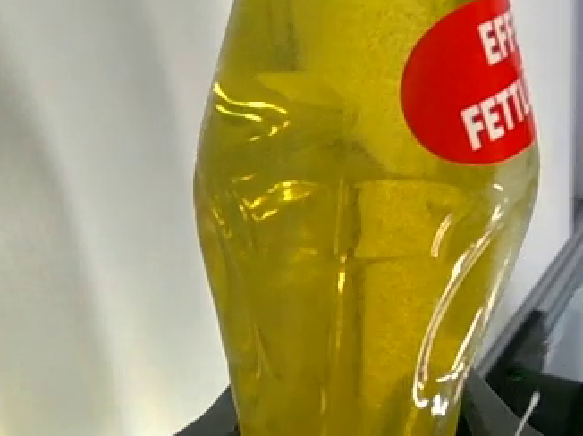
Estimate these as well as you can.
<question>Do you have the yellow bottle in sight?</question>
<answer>Yes</answer>
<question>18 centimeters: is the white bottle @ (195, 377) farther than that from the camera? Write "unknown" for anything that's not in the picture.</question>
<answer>unknown</answer>
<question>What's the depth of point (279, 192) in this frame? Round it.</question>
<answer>9 centimeters</answer>
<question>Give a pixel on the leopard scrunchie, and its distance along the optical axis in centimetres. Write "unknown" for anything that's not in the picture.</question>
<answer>unknown</answer>
